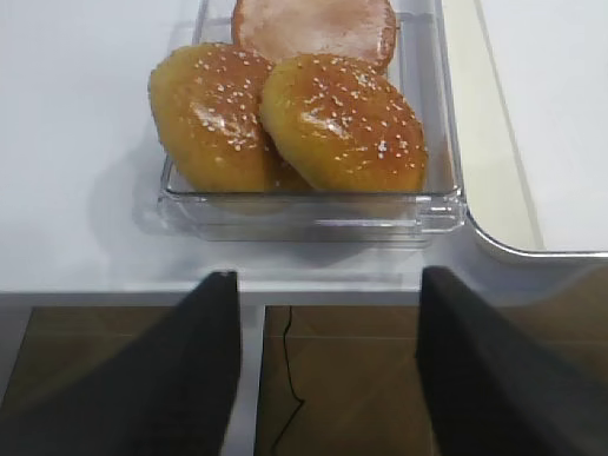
**Quick one: depth of point [579, 239]?**
29 centimetres

**Report the depth value at point [183, 315].**
10 centimetres

**Tell me the distance from the camera to point [193, 330].**
9 centimetres

**Depth comparison between point [50, 303] and point [74, 131]: which is farther?**
point [74, 131]

